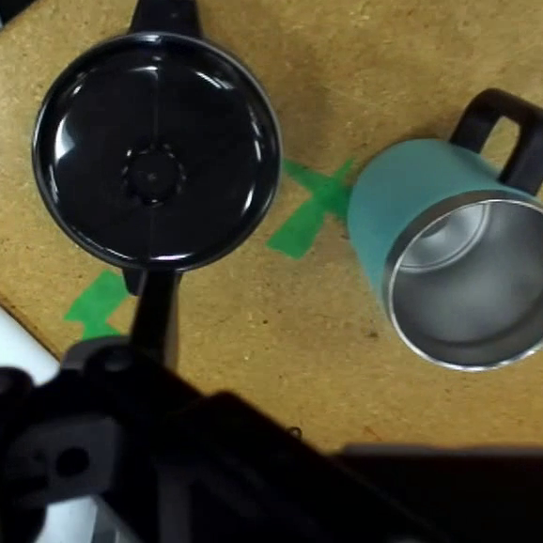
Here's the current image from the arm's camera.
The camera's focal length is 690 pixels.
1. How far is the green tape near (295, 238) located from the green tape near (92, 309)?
About 13.9 cm.
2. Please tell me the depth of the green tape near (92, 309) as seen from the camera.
About 44.7 cm.
